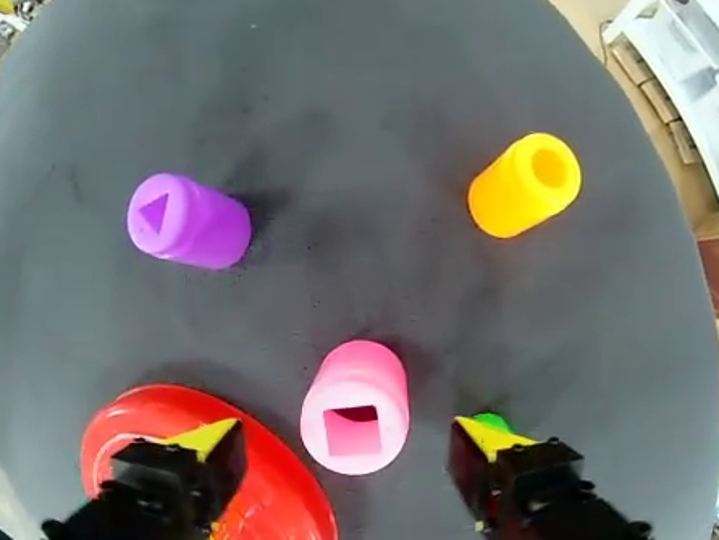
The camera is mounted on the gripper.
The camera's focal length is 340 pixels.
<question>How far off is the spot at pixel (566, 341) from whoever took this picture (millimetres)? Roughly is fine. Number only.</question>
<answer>138</answer>
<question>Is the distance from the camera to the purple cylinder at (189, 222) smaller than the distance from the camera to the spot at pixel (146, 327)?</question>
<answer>Yes.</answer>
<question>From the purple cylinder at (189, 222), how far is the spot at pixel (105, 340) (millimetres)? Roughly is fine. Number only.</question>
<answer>119</answer>
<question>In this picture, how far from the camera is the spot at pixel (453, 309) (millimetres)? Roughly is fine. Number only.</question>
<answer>144</answer>
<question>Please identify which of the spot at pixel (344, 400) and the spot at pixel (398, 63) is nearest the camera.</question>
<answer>spot at pixel (344, 400)</answer>
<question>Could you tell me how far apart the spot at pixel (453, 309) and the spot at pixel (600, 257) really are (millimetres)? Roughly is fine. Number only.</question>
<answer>81</answer>
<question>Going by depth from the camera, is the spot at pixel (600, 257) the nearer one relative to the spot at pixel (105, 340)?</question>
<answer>Yes.</answer>
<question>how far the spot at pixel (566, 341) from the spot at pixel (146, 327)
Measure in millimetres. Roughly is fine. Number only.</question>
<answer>214</answer>
